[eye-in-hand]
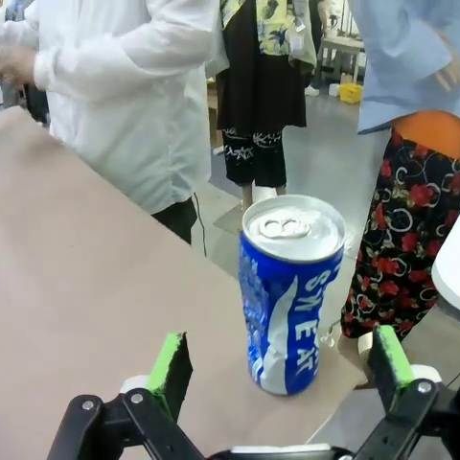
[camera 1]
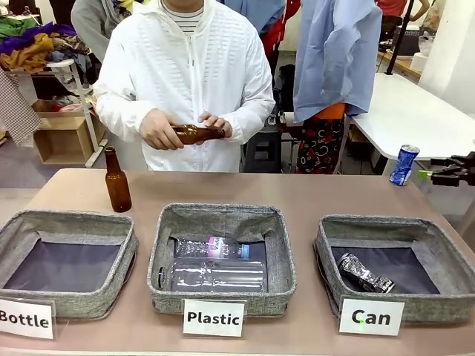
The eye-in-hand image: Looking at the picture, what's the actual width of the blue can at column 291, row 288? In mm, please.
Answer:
46 mm.
